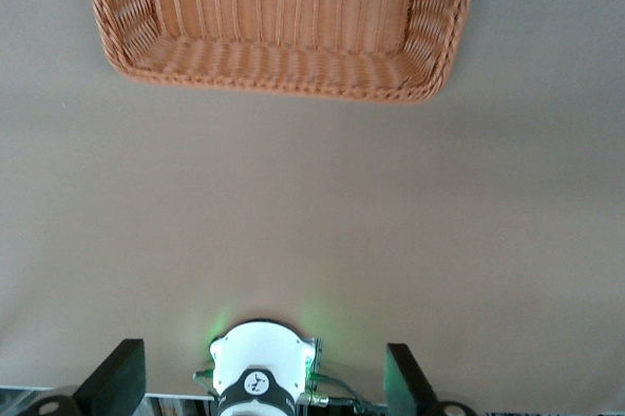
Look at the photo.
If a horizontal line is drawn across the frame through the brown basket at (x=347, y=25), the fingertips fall below it.
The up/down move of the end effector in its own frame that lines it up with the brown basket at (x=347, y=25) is 0.234 m up.
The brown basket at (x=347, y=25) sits 0.380 m from the gripper's fingertips.
